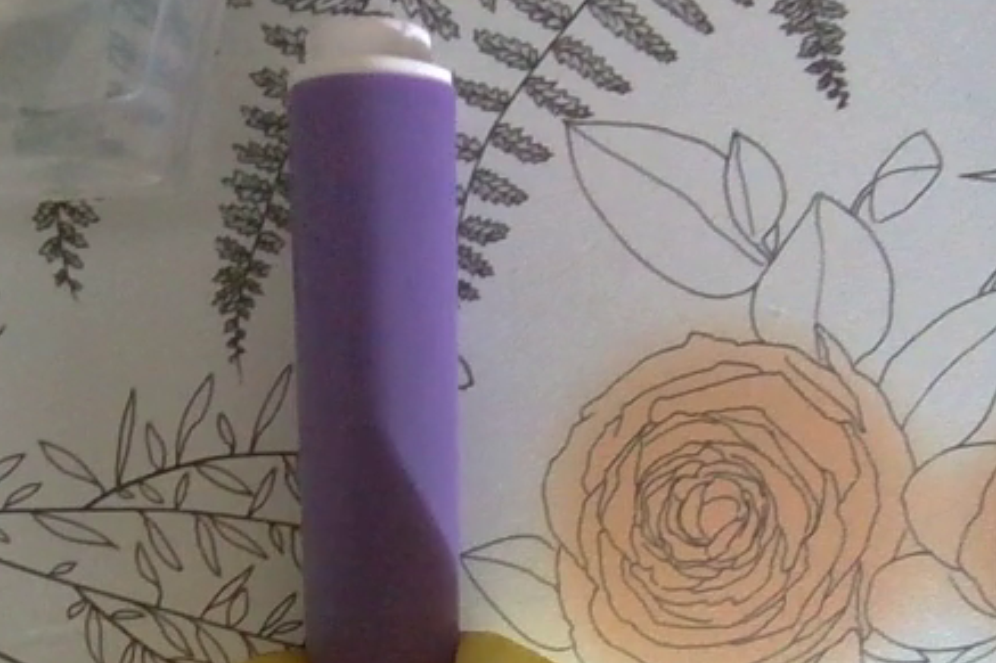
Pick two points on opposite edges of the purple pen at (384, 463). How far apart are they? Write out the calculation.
Actual span ~ 1.5 cm
Endpoints: (302, 465), (457, 463)
Span in the image = sqrt((457 - 302)**2 + (465 - 463)**2) = 155 px
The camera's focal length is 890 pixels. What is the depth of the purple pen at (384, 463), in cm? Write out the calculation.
Distance = focal length * actual span / span in the image = 890 * 1.5 / 155 = 8.6 cm
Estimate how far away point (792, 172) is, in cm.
9.2
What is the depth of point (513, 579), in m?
0.10
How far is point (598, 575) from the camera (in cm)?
9.6
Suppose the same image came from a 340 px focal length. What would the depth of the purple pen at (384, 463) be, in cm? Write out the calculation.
Distance = focal length * actual span / span in the image = 340 * 1.5 / 155 = 3.3 cm
